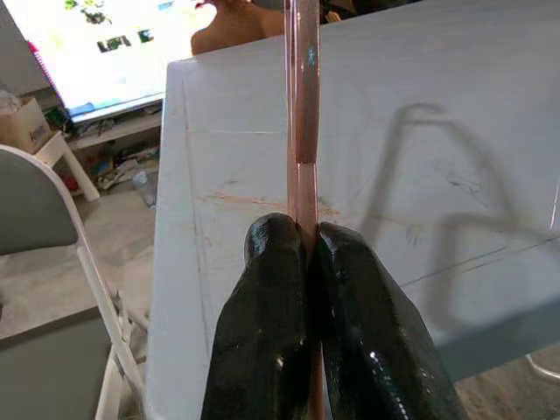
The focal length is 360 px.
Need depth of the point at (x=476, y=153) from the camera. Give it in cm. Maybe 22.1 centimeters.
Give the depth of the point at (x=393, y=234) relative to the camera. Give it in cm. Its depth is about 17.6 centimeters.
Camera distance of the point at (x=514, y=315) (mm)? 134 millimeters from the camera.
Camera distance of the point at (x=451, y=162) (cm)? 21.8 centimeters from the camera.
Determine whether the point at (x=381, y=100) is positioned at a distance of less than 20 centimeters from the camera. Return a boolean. false
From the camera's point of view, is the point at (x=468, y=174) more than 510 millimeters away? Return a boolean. false
